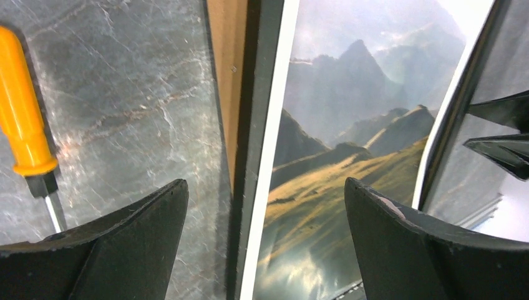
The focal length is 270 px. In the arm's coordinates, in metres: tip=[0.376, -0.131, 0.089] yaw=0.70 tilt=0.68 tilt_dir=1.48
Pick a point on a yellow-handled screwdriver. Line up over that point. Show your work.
Yellow-handled screwdriver: at (20, 117)
Where the gripper would land: (215, 139)
Error right in the picture ≈ -0.106 m
Error up in the picture ≈ 0.039 m
Picture right, in the arm's axes = (cos(yaw), sin(yaw)) = (cos(0.70), sin(0.70)) = (0.765, 0.644)
Picture up, in the arm's axes = (-sin(yaw), cos(yaw)) = (-0.644, 0.765)
Move = error right × picture right + error up × picture up = -0.106 × (0.765, 0.644) + 0.039 × (-0.644, 0.765) = (-0.106, -0.038) m
Target = tip + move = (0.376, -0.131) + (-0.106, -0.038) = (0.270, -0.169) m
Length of the move = √((-0.106)² + (-0.038)²) = 0.113 m
Lined up to begin with (within 0.02 m)? 0.113 ≥ 0.02, so no
